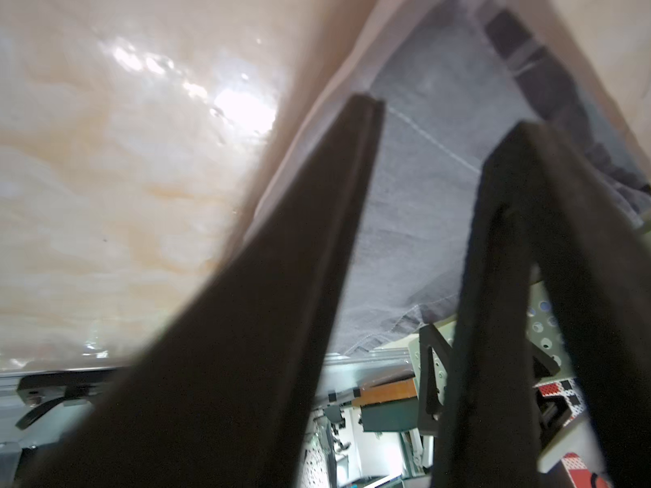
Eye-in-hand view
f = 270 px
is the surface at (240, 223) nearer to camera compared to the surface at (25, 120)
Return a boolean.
False
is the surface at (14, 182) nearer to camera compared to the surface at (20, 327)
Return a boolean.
True
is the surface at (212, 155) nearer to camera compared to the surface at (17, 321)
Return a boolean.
True
